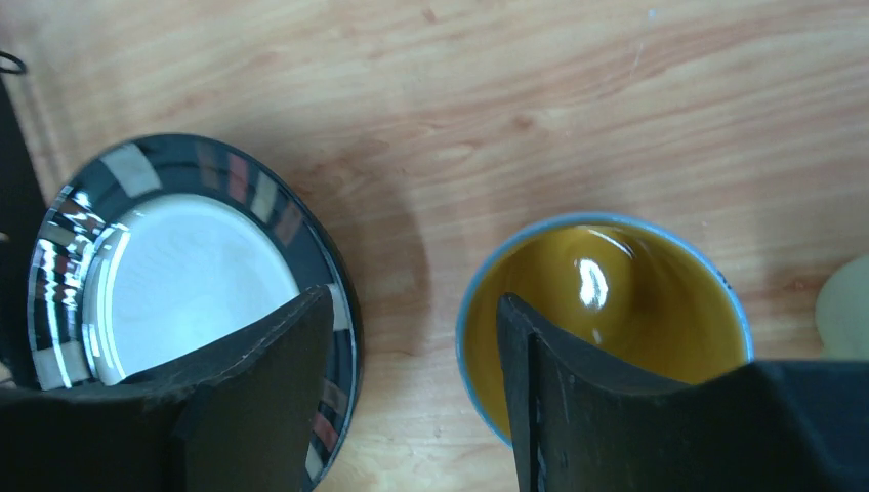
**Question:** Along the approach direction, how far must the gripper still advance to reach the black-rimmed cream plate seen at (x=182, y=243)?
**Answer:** 8.1 centimetres.

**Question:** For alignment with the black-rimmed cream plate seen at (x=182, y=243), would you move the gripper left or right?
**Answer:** Left.

